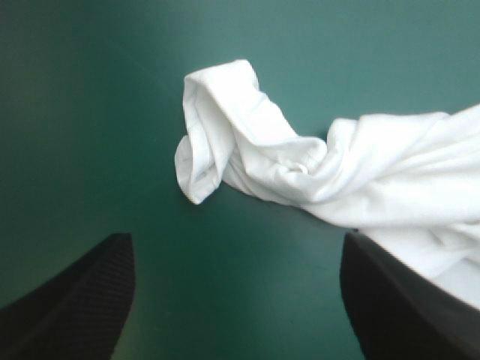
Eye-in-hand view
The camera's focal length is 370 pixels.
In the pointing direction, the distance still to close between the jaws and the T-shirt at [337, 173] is 14.0 cm.
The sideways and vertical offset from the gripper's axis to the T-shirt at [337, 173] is 7.1 cm to the right and 2.9 cm down.
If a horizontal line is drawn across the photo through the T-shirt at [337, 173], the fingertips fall below it.
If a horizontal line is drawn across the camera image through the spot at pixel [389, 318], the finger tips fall above it.
